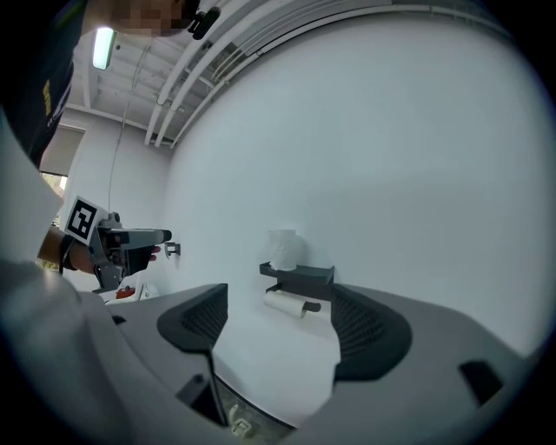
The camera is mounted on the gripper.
I'd like the distance from the camera to the point at (367,194). Use cm. Roughly is fine. Say it as you would aloud.
=> Twenty-seven centimetres
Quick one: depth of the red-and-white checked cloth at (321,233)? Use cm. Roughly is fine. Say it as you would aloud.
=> Red-and-white checked cloth not found
I need the depth offset of the point at (372,139) relative to the point at (399,235), please. Use cm. Roughly is fine. Say it as you would aloud.
=> Four centimetres
Estimate the camera's range to the hanging roll at (286,303). Use cm. Roughly is fine. Say it as you would aloud.
=> Twenty-seven centimetres
